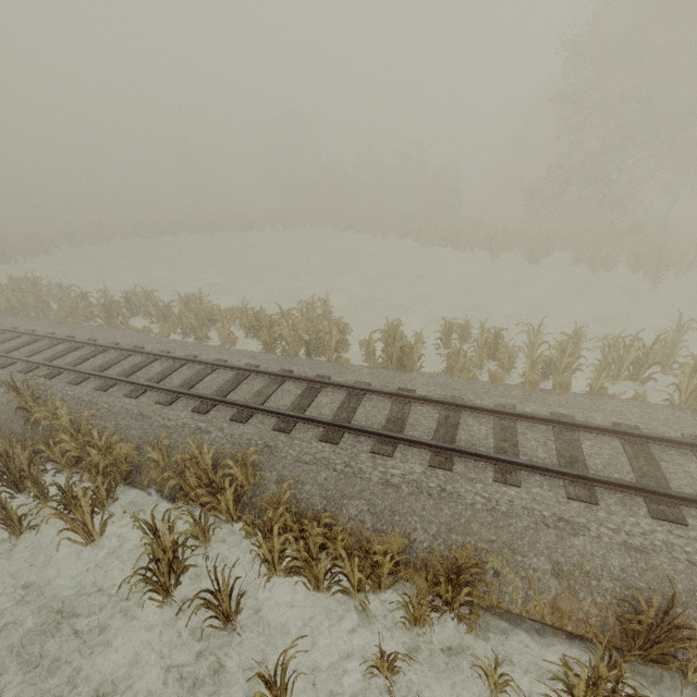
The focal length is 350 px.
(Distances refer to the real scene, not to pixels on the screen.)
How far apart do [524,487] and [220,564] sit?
5.90 metres

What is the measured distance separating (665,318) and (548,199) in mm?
13222

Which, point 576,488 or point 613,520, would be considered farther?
point 576,488

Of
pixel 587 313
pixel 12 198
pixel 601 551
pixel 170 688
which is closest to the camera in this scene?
pixel 170 688

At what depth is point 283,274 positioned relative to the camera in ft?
80.4

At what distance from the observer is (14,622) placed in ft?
19.4

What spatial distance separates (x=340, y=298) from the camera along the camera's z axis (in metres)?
19.3

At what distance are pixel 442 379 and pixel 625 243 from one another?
72.4 feet

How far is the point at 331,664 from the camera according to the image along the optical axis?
5.20 meters

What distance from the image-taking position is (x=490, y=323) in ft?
50.0

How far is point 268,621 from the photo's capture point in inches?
226

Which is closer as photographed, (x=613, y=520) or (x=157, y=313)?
(x=613, y=520)

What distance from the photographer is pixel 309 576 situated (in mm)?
5543

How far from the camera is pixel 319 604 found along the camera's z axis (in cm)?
593

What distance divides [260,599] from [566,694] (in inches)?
181

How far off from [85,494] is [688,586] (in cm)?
1036

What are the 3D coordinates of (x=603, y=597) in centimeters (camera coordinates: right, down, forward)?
(361, 352, 493)

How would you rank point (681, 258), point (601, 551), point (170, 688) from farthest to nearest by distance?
point (681, 258)
point (601, 551)
point (170, 688)

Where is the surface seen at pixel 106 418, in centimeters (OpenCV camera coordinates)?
(-646, 187, 929)

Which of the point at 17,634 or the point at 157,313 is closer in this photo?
the point at 17,634

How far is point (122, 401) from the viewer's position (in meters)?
9.71
